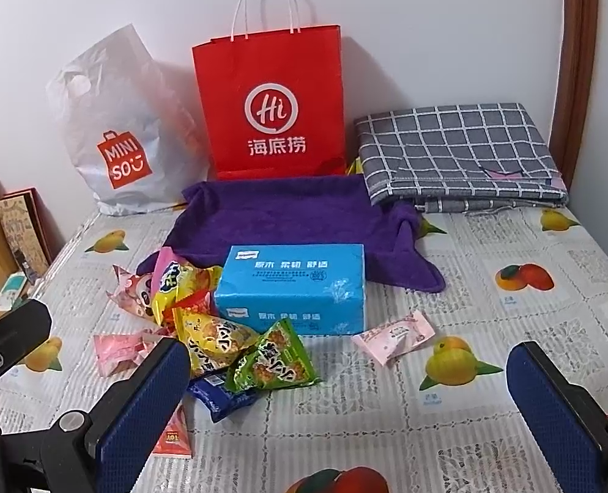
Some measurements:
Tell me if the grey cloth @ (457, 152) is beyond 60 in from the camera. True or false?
False.
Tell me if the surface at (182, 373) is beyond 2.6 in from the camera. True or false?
True.
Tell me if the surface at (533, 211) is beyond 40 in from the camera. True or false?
False.
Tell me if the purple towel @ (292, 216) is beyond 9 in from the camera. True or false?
True.
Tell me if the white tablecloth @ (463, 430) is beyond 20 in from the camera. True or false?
False.
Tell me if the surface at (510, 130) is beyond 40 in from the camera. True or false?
False.
